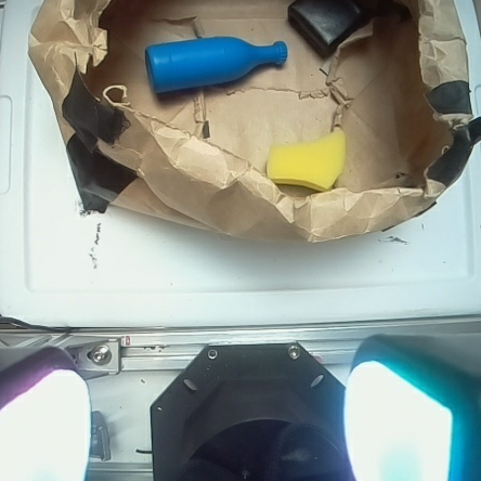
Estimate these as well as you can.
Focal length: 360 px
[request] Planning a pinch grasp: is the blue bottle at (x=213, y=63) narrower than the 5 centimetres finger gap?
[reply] Yes
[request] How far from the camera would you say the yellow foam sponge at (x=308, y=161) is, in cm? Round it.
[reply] 25 centimetres
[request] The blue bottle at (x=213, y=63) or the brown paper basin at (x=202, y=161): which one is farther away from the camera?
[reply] The blue bottle
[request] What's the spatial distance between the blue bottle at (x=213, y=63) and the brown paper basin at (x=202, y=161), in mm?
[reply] 131 millimetres
